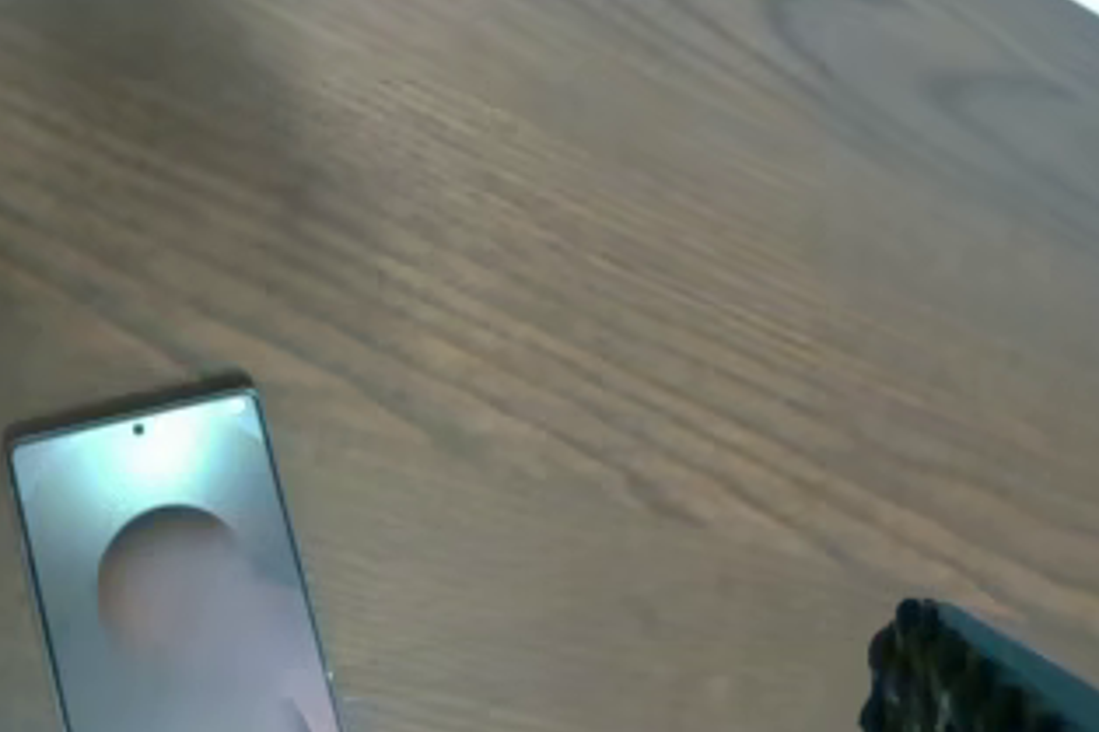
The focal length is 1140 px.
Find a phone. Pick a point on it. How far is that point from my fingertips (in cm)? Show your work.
Where the fingertips would meet: at (376, 666), depth ~ 9.5 cm
Phone: at (162, 555), depth ~ 32.6 cm
Forward = object depth - fingertip depth = 32.6 - 9.5 = 23.1 cm
Right of the fingertips ~ -6.4 cm
Down from the fingertips ~ 5.0 cm
Distance = sqrt(forward**2 + right**2 + down**2) = sqrt(23.1**2 + (-6.4)**2 + 5.0**2) = 24.5 cm
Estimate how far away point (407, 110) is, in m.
0.418
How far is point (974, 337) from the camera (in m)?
0.516
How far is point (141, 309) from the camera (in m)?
0.354
